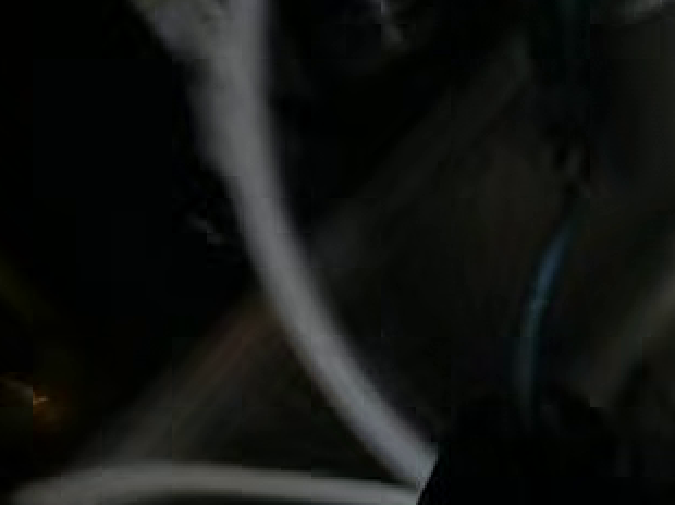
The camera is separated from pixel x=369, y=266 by 43.4 cm.
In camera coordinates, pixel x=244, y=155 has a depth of 31.0 cm.
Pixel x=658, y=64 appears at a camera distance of 51.5 cm.
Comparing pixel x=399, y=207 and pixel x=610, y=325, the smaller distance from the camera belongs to pixel x=399, y=207.
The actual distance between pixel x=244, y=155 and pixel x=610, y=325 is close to 33.5 cm.
